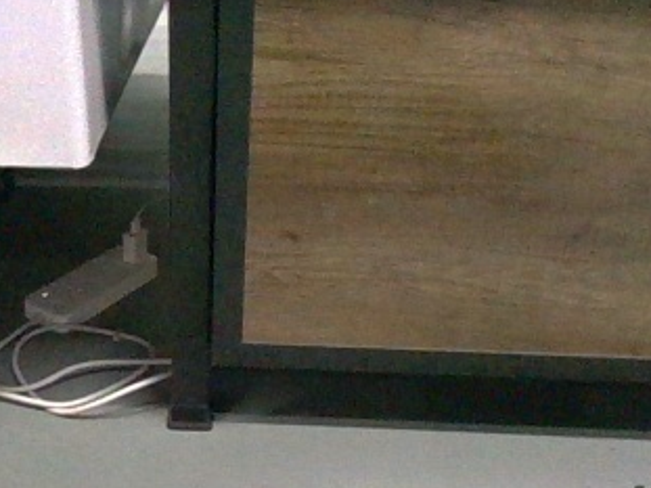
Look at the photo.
Find the distance between the spot at pixel 275,329 and the camera.
Answer:
873 mm.
Along the viewing direction, how far away is the spot at pixel 191,72?
Answer:
723 mm.
What distance separates the spot at pixel 212,371 from the camera?
Answer:
913 mm.
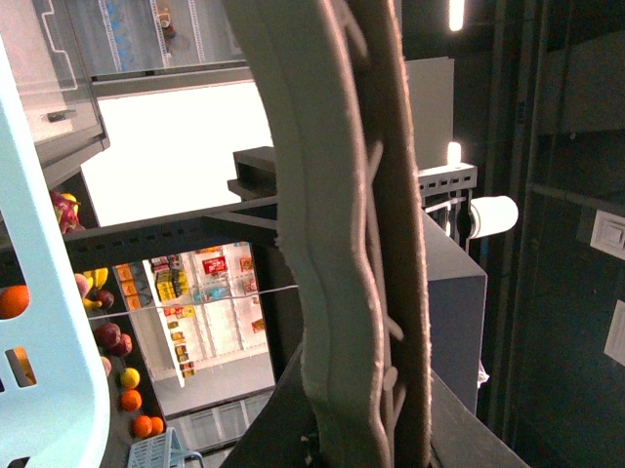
Find the distance between the spot at pixel 22,159 and the camera.
Answer:
183 mm.
Along the viewing direction, how far away is the spot at pixel 417,280?
Answer:
67 mm.
What distance separates the spot at pixel 114,235 from the camera?
Answer:
595 mm.
